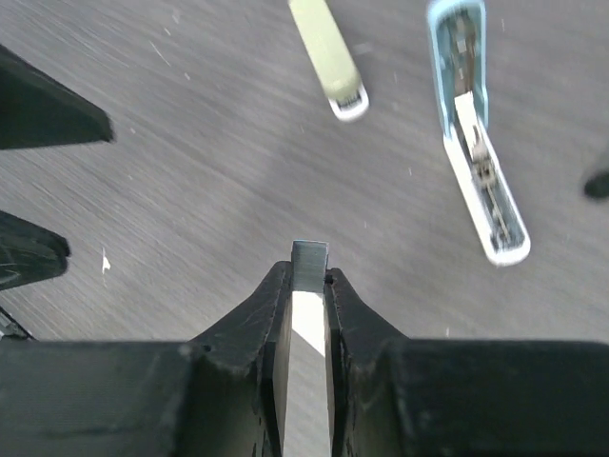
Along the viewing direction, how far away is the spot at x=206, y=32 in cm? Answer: ~38.7 cm
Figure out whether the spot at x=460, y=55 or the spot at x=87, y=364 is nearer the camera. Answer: the spot at x=87, y=364
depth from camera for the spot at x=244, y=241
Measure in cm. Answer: ~34.4 cm
